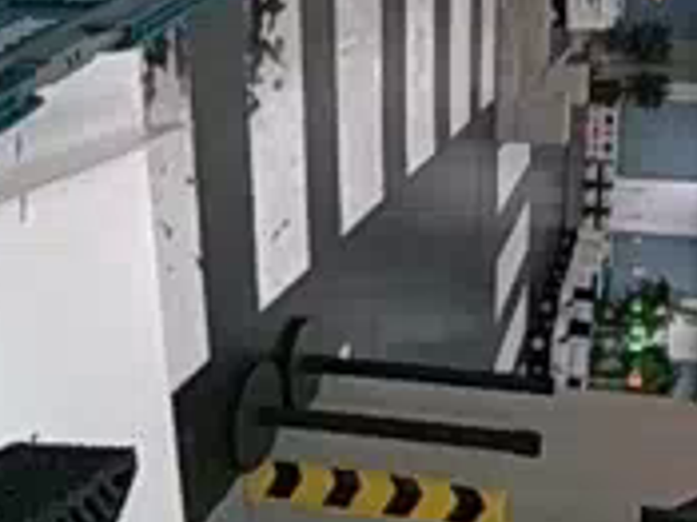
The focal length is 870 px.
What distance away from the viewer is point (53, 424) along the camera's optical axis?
61.9cm

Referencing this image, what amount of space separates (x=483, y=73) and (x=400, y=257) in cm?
217.1

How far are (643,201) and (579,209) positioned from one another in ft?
3.388

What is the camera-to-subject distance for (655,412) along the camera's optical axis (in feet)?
9.885

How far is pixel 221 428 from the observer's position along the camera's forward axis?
259.3 centimetres

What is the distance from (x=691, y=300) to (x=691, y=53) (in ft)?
12.946

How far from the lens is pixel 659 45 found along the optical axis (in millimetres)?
12613

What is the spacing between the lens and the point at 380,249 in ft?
12.910

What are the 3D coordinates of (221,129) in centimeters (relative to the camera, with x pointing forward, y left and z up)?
(241.1, 34.0, 36.5)

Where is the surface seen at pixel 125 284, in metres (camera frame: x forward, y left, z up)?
(0.678, 0.163, -0.016)

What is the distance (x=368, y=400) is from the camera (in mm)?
3337

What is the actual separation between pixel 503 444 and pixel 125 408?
6.285ft

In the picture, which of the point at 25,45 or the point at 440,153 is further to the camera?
the point at 440,153

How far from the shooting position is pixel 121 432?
69.3cm

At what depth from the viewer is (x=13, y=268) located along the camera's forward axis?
56.6 centimetres

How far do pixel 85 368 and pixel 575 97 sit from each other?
7.851 meters

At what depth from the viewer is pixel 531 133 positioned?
6669 millimetres

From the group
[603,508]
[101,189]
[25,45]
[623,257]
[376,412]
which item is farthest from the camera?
[623,257]

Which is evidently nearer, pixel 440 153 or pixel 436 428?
pixel 436 428

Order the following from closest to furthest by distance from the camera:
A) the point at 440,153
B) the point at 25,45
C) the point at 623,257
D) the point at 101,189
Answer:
the point at 25,45 < the point at 101,189 < the point at 440,153 < the point at 623,257

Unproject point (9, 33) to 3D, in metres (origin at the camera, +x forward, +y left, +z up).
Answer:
(0.380, 0.142, 0.097)

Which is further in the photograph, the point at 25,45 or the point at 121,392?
the point at 121,392

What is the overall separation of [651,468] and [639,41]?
37.383 feet
